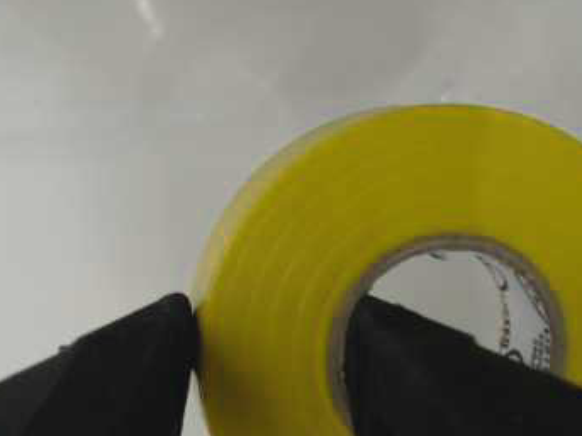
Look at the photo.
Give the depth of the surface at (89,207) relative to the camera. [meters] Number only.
0.222
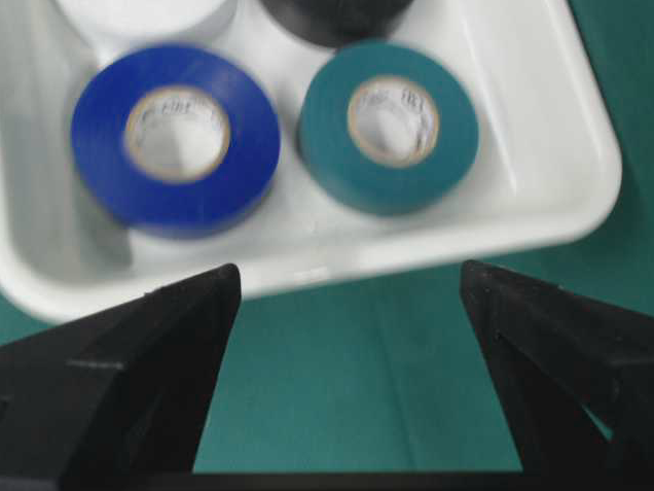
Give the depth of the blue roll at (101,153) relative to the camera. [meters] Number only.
0.239
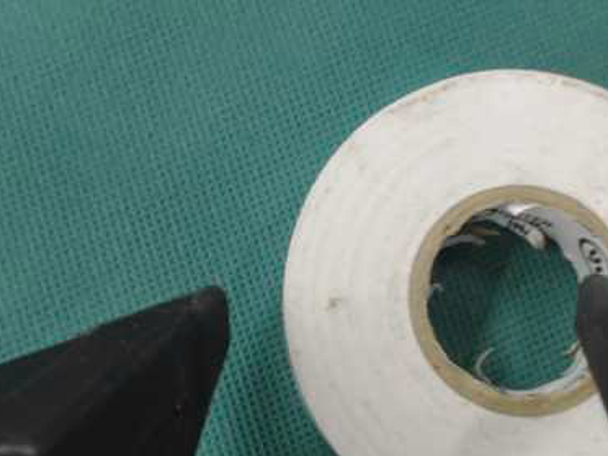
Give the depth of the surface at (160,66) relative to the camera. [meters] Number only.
0.189
